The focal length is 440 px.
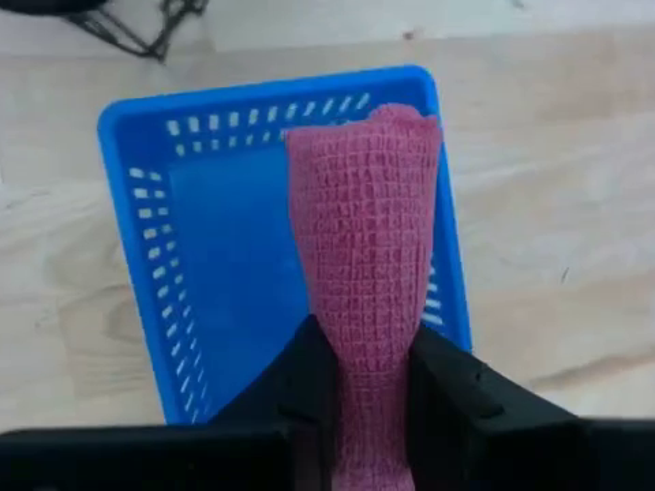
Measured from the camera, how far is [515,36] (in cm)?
23.4

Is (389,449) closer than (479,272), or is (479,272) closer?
(389,449)

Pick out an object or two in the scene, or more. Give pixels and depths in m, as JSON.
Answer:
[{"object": "pink roll", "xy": [367, 259], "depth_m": 0.082}]

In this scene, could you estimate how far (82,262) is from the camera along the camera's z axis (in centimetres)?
18.7

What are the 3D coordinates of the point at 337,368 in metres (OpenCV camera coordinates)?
(0.002, 0.023, 0.080)

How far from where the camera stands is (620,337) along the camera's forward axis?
10.70 inches

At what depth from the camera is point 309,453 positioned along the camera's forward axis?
0.045m

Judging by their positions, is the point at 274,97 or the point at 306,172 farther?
the point at 274,97

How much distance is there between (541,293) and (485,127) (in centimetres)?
10.0

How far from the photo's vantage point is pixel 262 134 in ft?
0.610

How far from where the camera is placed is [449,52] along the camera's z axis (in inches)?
8.85

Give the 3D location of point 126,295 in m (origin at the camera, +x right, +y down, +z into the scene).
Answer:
(-0.089, 0.022, 0.193)

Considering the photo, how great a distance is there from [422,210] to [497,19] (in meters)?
0.196

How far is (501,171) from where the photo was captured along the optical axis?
0.239 meters

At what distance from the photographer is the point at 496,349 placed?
0.248 meters

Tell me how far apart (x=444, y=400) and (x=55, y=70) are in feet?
0.639

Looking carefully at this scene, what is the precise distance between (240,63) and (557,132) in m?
0.174

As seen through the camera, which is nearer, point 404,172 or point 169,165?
point 404,172
